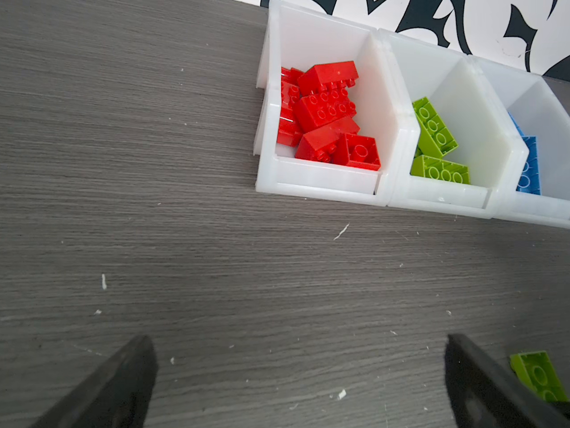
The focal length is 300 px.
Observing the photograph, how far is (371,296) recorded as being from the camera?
0.256 metres

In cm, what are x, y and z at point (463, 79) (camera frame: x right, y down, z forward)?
(20.8, -14.5, 32.6)

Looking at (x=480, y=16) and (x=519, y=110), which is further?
(x=480, y=16)

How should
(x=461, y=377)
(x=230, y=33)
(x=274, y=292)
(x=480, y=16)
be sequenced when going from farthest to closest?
(x=480, y=16) → (x=230, y=33) → (x=274, y=292) → (x=461, y=377)

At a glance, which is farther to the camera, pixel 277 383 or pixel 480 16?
pixel 480 16

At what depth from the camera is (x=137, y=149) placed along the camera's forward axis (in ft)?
0.861

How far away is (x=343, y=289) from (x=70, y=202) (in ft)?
0.722

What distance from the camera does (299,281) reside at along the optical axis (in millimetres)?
246

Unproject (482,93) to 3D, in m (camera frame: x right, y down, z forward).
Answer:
(0.212, -0.120, 0.302)

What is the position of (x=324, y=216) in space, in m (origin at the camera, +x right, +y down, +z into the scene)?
(0.038, 0.001, 0.278)

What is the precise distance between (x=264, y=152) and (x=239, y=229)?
6.5 centimetres

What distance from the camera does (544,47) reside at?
1.820 ft

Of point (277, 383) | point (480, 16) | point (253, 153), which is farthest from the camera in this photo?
point (480, 16)

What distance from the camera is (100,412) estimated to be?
0.078 metres

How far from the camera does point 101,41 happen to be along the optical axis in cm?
30.8

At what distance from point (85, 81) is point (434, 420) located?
0.394 meters

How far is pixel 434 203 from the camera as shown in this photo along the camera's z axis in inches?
10.83

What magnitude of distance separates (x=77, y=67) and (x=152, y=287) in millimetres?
221

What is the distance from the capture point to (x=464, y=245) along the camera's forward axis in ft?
1.002

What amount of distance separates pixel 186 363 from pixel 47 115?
22.3cm

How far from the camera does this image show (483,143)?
29.7 cm

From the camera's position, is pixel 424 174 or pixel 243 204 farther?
pixel 424 174

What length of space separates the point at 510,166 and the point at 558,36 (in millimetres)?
506
